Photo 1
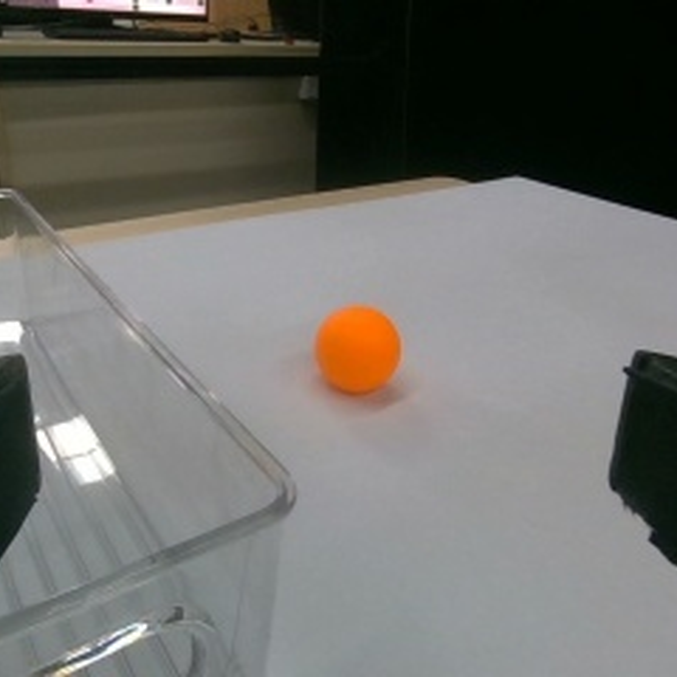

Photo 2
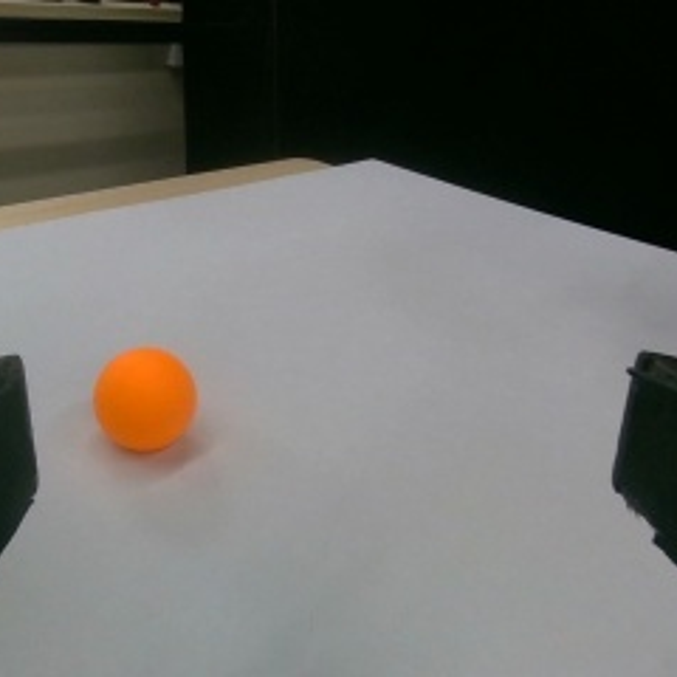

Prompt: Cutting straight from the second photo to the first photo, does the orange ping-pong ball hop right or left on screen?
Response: right

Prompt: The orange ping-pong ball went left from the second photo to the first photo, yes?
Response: no

